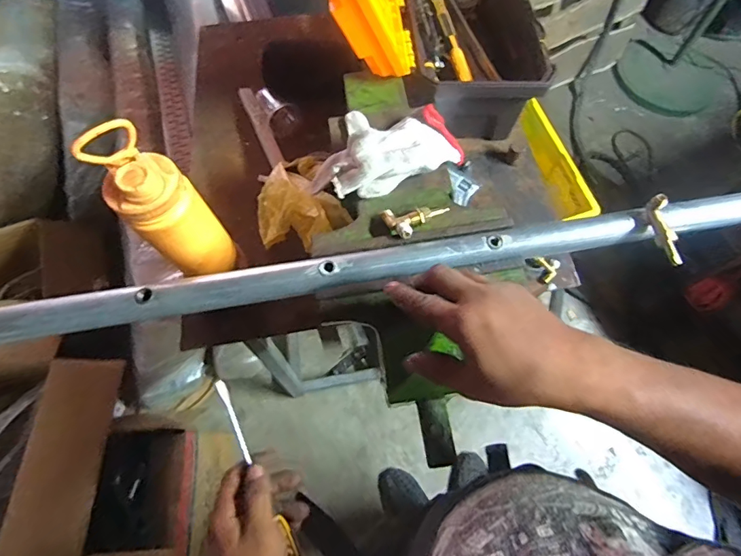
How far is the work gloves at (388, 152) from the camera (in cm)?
54.6
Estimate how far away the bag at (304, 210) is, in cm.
66.8
